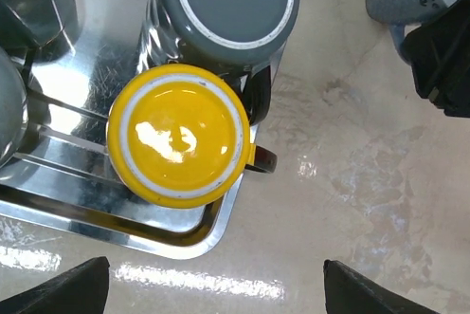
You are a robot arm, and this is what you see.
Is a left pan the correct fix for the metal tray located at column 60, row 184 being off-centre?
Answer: yes
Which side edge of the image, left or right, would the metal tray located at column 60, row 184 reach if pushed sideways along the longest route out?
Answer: right
